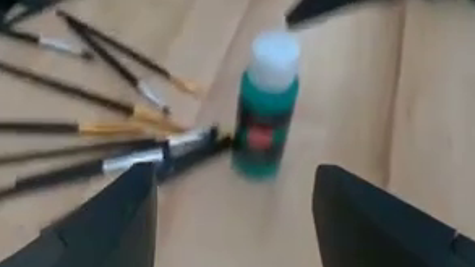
**Question:** If this photo were rotated 180 degrees, which would then sit nearer the top edge, the white cap near (274, 46) or the teal bottle near (268, 99)?
**Answer:** The teal bottle.

**Question:** In a y-up frame laid over the photo, is the y component of the offset vector from the teal bottle near (268, 99) toward the white cap near (274, 46) positive or negative?
**Answer:** Positive.

